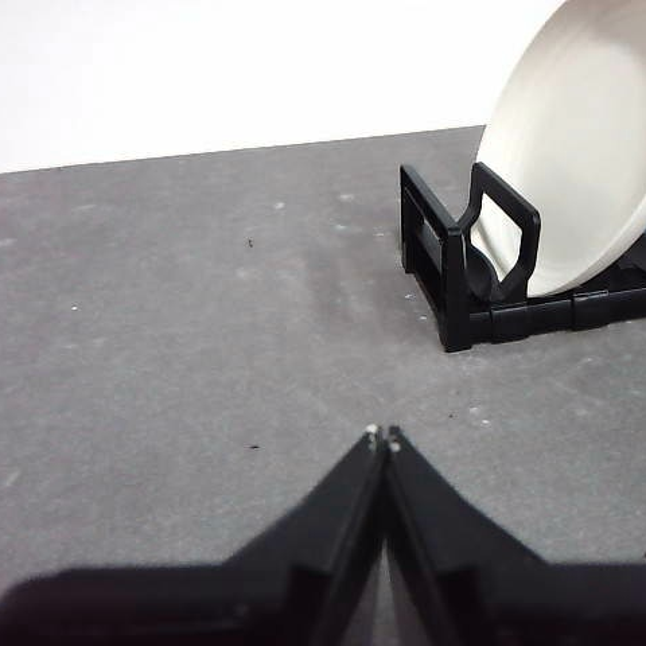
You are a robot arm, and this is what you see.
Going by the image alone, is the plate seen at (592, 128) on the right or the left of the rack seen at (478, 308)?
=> right
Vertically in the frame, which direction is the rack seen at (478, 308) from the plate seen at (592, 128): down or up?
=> down
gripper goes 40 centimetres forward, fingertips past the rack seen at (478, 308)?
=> yep
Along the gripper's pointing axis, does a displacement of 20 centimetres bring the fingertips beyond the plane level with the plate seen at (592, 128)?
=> nope
